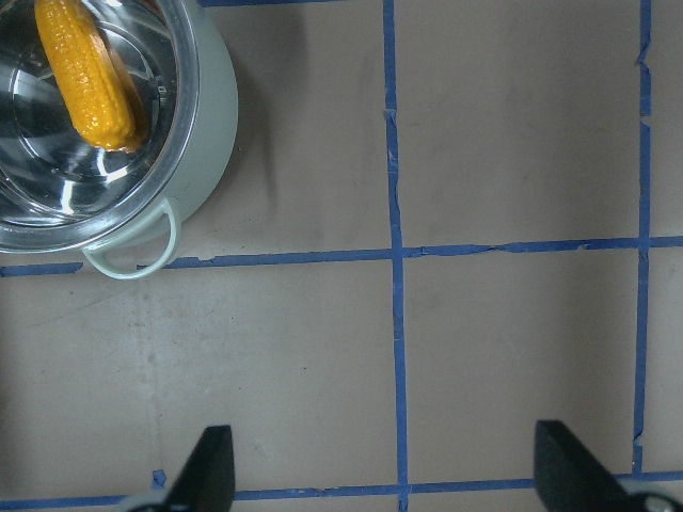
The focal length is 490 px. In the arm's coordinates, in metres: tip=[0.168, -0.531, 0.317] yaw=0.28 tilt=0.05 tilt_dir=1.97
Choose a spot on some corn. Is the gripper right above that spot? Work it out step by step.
Corn: at (89, 80)
Where the gripper would land: (360, 303)
Gap right in the image ~ -0.202 m
Gap up in the image ~ 0.186 m
Image right, in the arm's axes = (cos(yaw), sin(yaw)) = (cos(0.28), sin(0.28)) = (0.961, 0.276)
Image up, in the arm's axes = (-sin(yaw), cos(yaw)) = (-0.276, 0.961)
Move = gap right * image right + gap up * image up = -0.202 * (0.961, 0.276) + 0.186 * (-0.276, 0.961) = (-0.245, 0.123) m
Goal = tip + move = (0.168, -0.531) + (-0.245, 0.123) = (-0.077, -0.408) m
Distance to move = sqrt((-0.245)**2 + 0.123**2) = 0.274 m
Lined up (within 0.02 m)? 0.274 >= 0.02, so no
